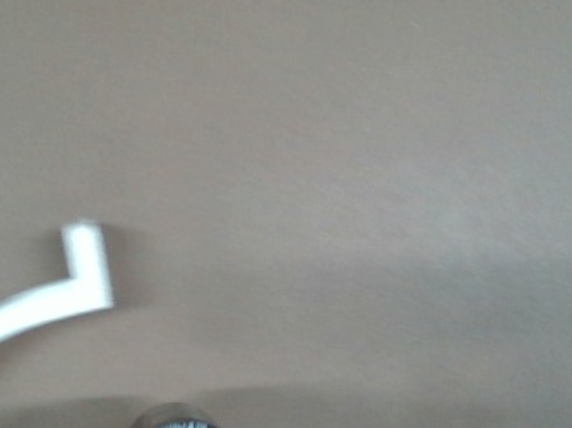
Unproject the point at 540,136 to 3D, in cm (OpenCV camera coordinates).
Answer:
(9.4, -2.9, 25.9)

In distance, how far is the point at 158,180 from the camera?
22.1 cm

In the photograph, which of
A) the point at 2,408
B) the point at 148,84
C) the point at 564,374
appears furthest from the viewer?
the point at 564,374

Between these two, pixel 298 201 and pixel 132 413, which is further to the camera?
pixel 298 201

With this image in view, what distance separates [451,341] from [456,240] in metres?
0.036

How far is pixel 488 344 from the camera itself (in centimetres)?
24.4

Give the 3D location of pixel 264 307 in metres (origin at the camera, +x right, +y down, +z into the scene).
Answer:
(-0.008, 0.032, 0.226)

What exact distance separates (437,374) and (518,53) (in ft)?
0.405

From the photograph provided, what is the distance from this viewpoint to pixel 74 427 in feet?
0.674

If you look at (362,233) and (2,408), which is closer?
(2,408)

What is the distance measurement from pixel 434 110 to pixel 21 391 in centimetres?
17.3

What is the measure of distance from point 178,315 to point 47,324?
43 mm

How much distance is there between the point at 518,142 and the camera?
0.256 m

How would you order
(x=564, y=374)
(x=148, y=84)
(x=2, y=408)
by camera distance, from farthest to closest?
(x=564, y=374) → (x=148, y=84) → (x=2, y=408)

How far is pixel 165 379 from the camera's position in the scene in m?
0.214

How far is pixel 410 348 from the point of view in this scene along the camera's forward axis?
0.237m

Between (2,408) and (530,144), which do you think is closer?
(2,408)

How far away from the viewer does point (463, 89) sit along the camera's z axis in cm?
25.3

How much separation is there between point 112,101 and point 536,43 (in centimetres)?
16.1

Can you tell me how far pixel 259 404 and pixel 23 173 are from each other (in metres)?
0.110

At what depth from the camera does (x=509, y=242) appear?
25.1cm

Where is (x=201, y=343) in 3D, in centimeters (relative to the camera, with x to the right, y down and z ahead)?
(-2.9, 4.3, 21.9)

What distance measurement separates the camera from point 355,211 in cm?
23.8
